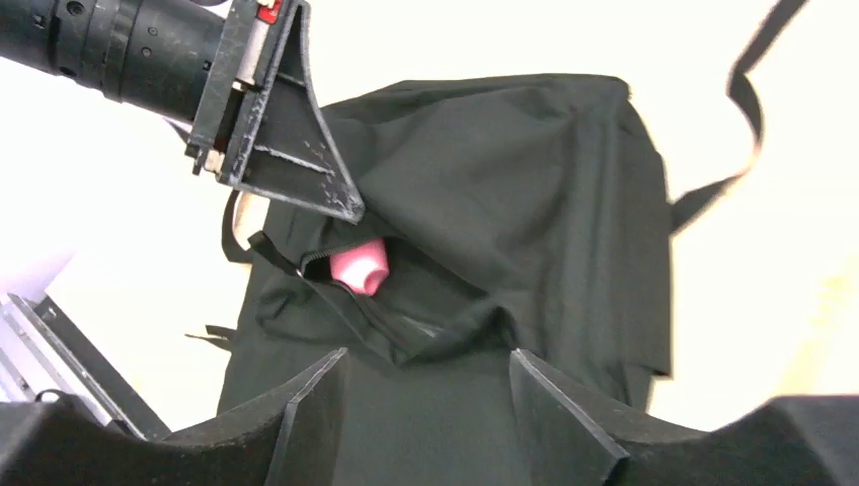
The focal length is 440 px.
**Question:** Compute the distance along the gripper's forward axis from the finger tips to the black strap near <690, 205>. Use a full sentence.
**Answer:** Moving straight along its axis, the tool tip reaches the level of the black strap near <690, 205> after 213 millimeters.

**Question:** Compute the distance along the gripper's forward axis from the finger tips to the bag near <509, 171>. Use a full sentence.
**Answer:** Moving straight along its axis, the tool tip reaches the level of the bag after 171 millimeters.

**Question:** From the wrist camera, does the black strap near <690, 205> show up left or right of the gripper? Use a full sentence.
**Answer:** In the photo, the black strap near <690, 205> is found to the right of the gripper.

